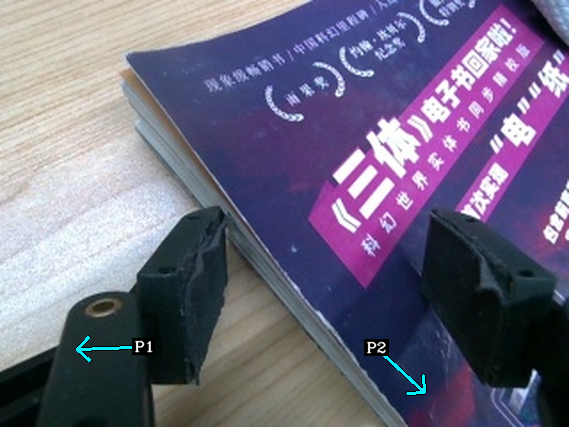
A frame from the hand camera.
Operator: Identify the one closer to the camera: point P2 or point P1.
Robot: Point P1
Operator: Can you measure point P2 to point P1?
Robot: 0.08 meters
